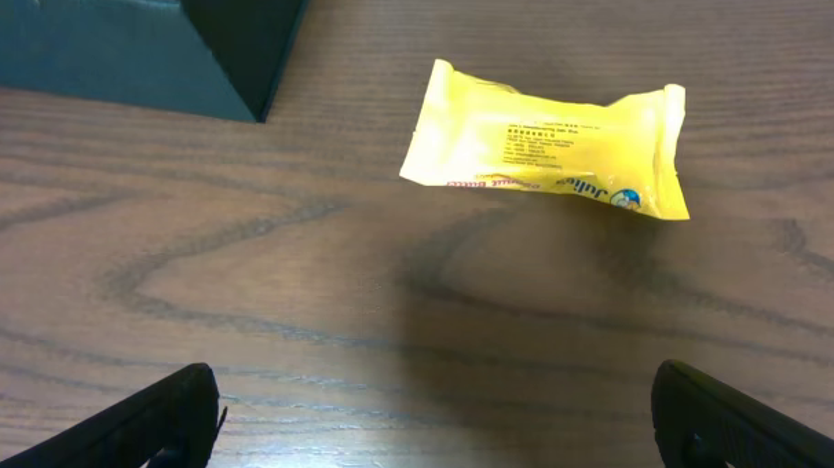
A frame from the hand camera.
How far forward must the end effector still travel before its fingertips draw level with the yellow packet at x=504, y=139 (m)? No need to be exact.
0.13m

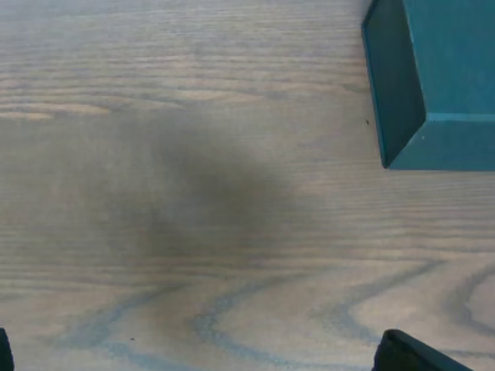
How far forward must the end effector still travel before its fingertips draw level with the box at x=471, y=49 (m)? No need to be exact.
0.26m

